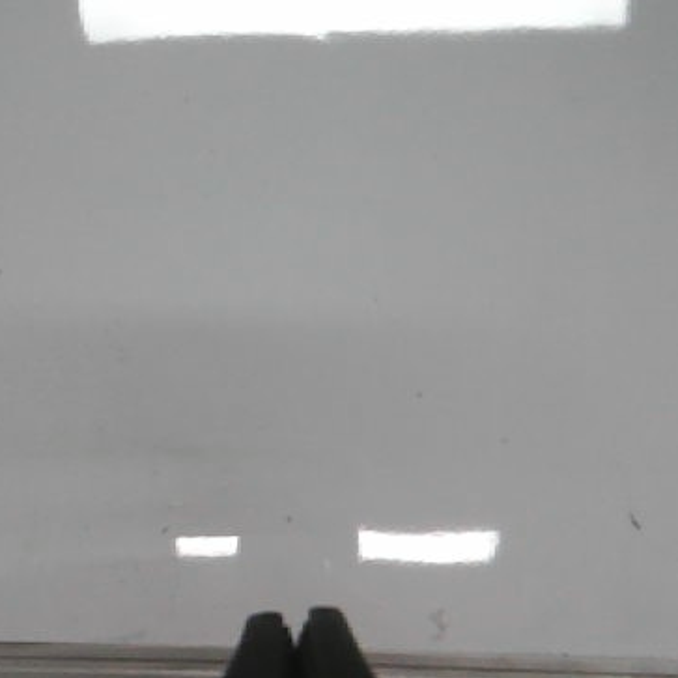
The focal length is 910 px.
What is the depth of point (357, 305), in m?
0.169
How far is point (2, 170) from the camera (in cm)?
16.9
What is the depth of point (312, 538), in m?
0.167
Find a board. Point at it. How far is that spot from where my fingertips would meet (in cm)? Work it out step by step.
Where the fingertips would meet: pixel (300, 677), depth ≈ 11.7 cm
Board: pixel (288, 316), depth ≈ 16.8 cm
Forward = object depth − fingertip depth = 16.8 − 11.7 = 5.1 cm
Right of the fingertips ≈ -0.2 cm
Down from the fingertips ≈ -5.3 cm
Total distance = √(forward² + right² + down²) = √(5.1² + (-0.2)² + (-5.3)²) = 7.4 cm
